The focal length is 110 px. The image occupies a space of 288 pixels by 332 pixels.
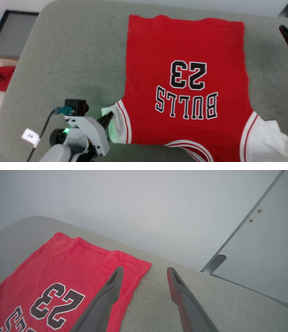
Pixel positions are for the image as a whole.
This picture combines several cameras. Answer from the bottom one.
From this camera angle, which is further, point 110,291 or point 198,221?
point 198,221

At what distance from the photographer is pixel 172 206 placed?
376 millimetres

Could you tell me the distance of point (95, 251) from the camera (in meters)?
0.337

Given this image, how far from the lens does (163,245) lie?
0.525 meters

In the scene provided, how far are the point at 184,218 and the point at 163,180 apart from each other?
142 millimetres

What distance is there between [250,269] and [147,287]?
0.523 m

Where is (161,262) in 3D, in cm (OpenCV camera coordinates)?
(5.1, 3.5, 33.0)

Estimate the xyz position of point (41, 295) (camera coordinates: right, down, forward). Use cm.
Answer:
(-23.0, 10.0, 24.3)

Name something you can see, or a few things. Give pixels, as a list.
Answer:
- metal bracket (216, 261)

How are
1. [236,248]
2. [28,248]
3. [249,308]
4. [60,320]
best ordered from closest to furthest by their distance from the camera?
[60,320]
[249,308]
[28,248]
[236,248]

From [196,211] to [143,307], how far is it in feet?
1.067

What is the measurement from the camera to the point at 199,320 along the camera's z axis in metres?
0.060

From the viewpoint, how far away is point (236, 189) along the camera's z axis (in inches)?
10.90

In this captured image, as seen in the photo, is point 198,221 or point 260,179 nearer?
point 260,179

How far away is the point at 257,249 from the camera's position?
1.364 feet

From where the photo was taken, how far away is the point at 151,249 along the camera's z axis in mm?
574

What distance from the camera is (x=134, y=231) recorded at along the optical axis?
53.2 centimetres

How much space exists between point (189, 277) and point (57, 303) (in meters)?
0.323
